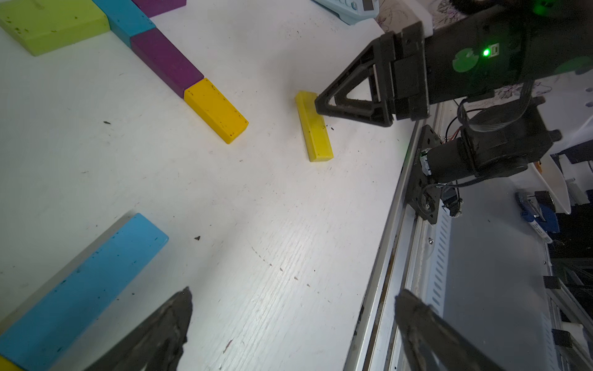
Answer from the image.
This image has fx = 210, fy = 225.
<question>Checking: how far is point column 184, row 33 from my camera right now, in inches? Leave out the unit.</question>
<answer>9.0</answer>
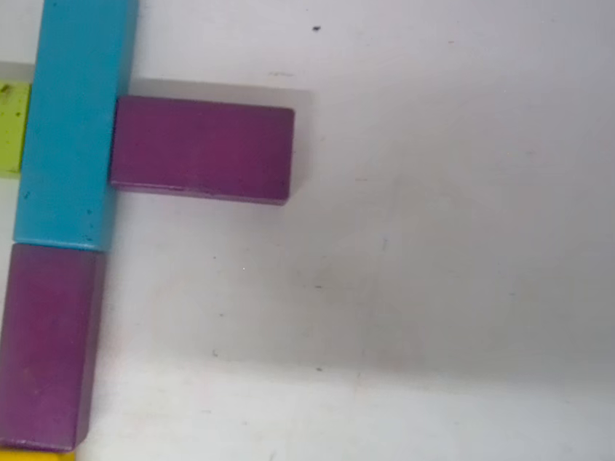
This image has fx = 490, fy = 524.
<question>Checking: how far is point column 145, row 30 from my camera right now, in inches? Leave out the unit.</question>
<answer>6.7</answer>
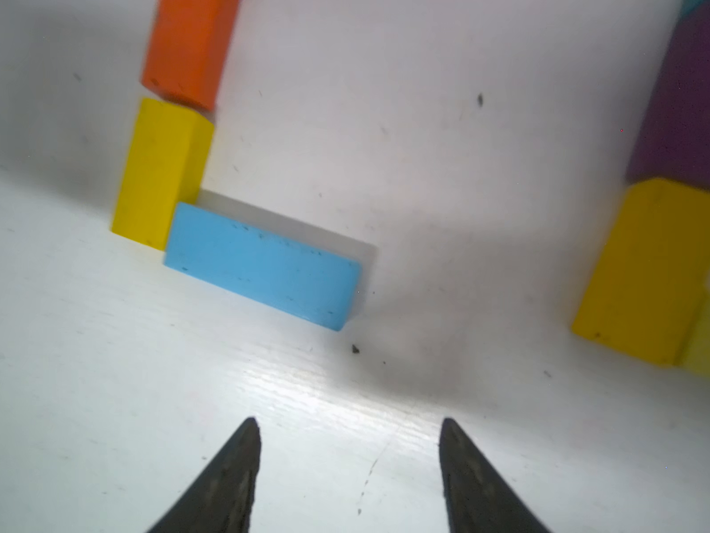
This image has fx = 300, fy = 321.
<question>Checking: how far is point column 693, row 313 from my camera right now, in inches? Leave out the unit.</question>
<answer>4.5</answer>
